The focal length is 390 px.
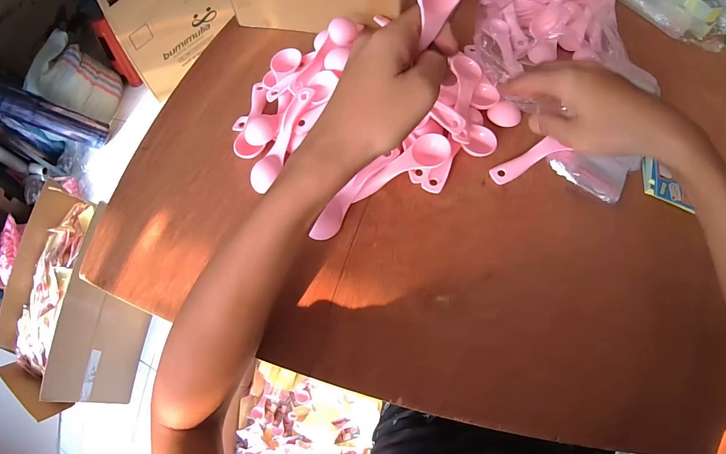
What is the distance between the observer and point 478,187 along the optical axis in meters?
0.361

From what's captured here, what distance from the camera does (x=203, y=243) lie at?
0.368m

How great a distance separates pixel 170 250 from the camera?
37.2 centimetres

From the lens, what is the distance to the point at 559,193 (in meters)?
0.349

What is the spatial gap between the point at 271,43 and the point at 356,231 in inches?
12.32

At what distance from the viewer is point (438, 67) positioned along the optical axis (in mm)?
229

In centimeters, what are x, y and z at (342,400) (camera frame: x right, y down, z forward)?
(-6.7, 43.3, 92.8)

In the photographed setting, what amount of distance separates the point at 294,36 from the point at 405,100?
34.3 centimetres

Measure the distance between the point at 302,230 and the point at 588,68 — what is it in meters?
0.232

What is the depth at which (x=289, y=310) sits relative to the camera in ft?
1.092

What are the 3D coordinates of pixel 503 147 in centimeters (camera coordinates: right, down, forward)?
(13.8, -8.5, 37.5)

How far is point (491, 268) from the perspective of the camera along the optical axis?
0.323 metres

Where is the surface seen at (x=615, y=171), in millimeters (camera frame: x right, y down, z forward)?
(253, -67, 339)

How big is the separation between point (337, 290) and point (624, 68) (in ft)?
1.476

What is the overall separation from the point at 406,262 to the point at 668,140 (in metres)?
0.231

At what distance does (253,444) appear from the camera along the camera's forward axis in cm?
91.2

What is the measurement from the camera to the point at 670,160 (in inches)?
7.75
